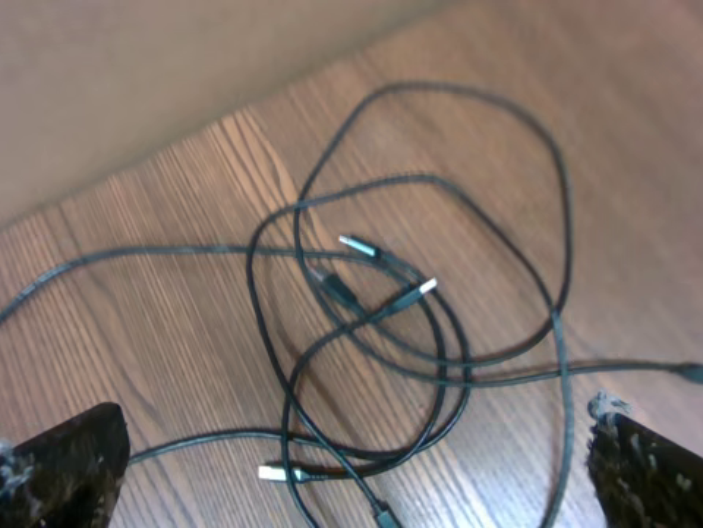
Need depth of the point at (255, 185) from the camera.
A: 0.385 meters
B: 0.670 meters
Answer:
A: 0.385 meters
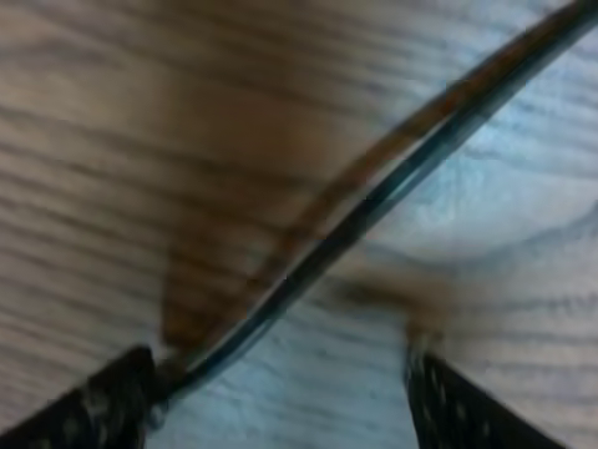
Need depth of the point at (583, 257) from the camera.
A: 0.010 meters
B: 0.089 meters
C: 0.021 meters
D: 0.043 meters
Answer:
B: 0.089 meters
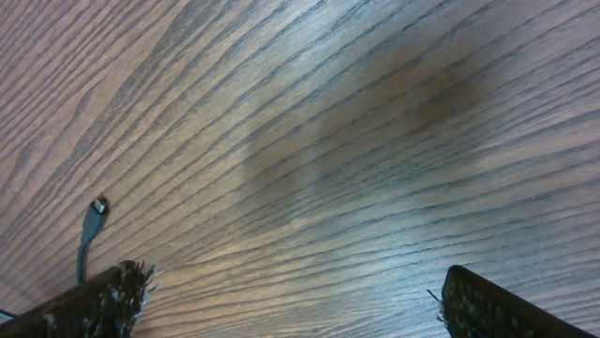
Need depth of the point at (442, 202) from the camera.
A: 0.068 meters
B: 0.299 meters
C: 0.142 meters
D: 0.628 meters
Answer:
C: 0.142 meters
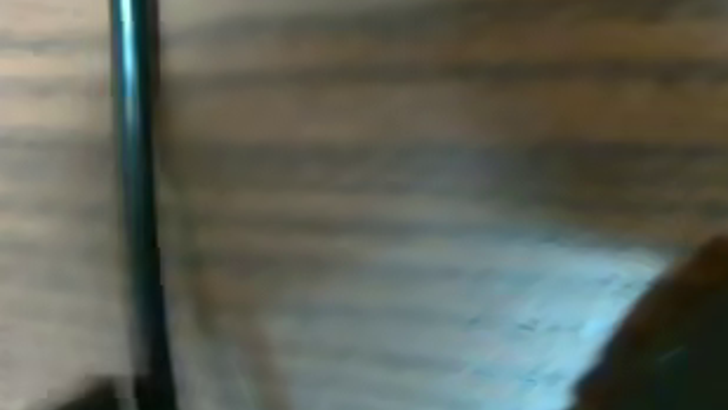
Need depth of the point at (114, 10) from the camera.
A: 0.221 meters
B: 0.145 meters
C: 0.062 meters
D: 0.094 meters
Answer:
D: 0.094 meters
